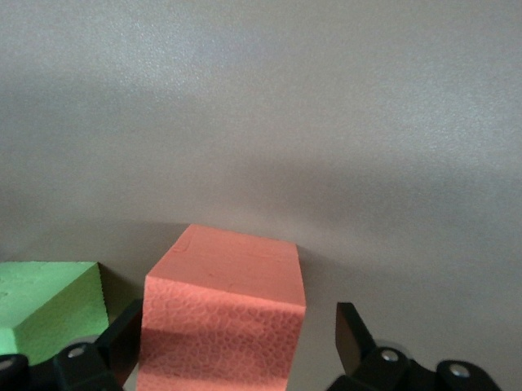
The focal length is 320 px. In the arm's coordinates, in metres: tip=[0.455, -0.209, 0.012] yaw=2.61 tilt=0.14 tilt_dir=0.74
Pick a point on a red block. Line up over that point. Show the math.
Red block: pixel (223, 305)
Where the gripper would land: (243, 318)
Gap right in the image ~ -0.002 m
Gap up in the image ~ 0.033 m
Image right, in the arm's axes = (cos(yaw), sin(yaw)) = (cos(2.61), sin(2.61)) = (-0.862, 0.507)
Image up, in the arm's axes = (-sin(yaw), cos(yaw)) = (-0.507, -0.862)
Move = gap right * image right + gap up * image up = -0.002 * (-0.862, 0.507) + 0.033 * (-0.507, -0.862) = (-0.015, -0.029) m
New position = tip + move = (0.455, -0.209) + (-0.015, -0.029) = (0.440, -0.238) m
Distance to move = sqrt((-0.015)**2 + (-0.029)**2) = 0.033 m
Lined up to begin with (within 0.02 m)? 0.033 >= 0.02, so no
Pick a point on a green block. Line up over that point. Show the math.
Green block: pixel (51, 300)
Where the gripper would land: (243, 318)
Gap right in the image ~ -0.088 m
Gap up in the image ~ 0.020 m
Image right, in the arm's axes = (cos(yaw), sin(yaw)) = (cos(2.61), sin(2.61)) = (-0.862, 0.507)
Image up, in the arm's axes = (-sin(yaw), cos(yaw)) = (-0.507, -0.862)
Move = gap right * image right + gap up * image up = -0.088 * (-0.862, 0.507) + 0.020 * (-0.507, -0.862) = (0.066, -0.062) m
New position = tip + move = (0.455, -0.209) + (0.066, -0.062) = (0.521, -0.271) m
Distance to move = sqrt(0.066**2 + (-0.062)**2) = 0.091 m
Lined up to begin with (within 0.02 m)? 0.091 >= 0.02, so no
